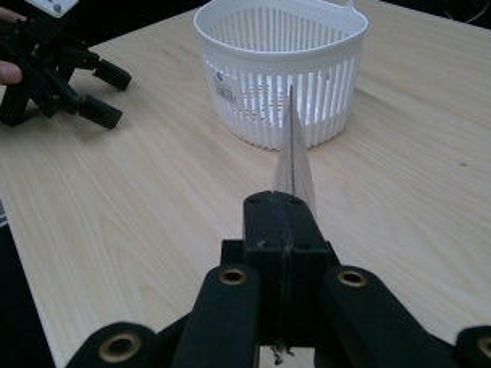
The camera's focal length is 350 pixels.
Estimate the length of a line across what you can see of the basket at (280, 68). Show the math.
Actual span ≈ 12.9 cm
Edges: (207, 75), (356, 75)
Span in pixels = 356 - 207 = 149 px
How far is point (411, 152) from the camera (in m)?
0.32
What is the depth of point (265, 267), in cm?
7.9
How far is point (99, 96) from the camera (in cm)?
44.7
